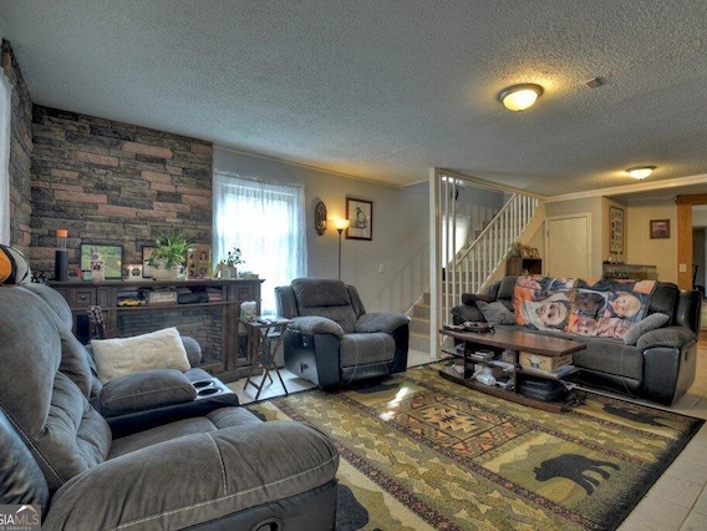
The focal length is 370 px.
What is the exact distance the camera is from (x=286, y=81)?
2562 millimetres

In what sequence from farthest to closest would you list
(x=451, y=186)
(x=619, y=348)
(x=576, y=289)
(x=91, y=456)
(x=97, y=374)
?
(x=451, y=186) > (x=576, y=289) > (x=619, y=348) > (x=97, y=374) > (x=91, y=456)

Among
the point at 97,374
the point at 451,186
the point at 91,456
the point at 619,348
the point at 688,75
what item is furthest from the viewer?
the point at 451,186

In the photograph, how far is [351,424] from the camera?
265 centimetres

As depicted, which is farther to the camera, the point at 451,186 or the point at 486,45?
the point at 451,186

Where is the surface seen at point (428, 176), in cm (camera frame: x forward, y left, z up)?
(514, -106, 125)

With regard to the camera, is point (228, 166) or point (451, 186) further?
point (451, 186)

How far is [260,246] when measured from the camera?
426 centimetres

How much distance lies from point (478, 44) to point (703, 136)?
9.54ft

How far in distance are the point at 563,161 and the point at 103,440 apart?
16.0ft

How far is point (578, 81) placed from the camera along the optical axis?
2.49 metres

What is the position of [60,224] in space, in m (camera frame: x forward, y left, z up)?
(3.18, 2.49, 0.34)

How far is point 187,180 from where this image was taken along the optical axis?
378 cm

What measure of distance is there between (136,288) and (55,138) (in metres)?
1.40

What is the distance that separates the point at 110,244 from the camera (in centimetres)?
338

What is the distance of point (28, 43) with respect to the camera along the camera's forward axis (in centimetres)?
220

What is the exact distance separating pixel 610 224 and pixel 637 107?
3.68 meters

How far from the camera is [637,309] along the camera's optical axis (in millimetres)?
3495

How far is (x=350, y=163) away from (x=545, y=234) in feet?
12.9

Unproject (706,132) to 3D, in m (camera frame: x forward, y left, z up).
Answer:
(3.31, -3.23, 1.21)

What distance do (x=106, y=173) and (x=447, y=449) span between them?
3.60m

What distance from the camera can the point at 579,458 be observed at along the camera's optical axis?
2146mm

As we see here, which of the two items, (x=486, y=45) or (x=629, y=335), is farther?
(x=629, y=335)
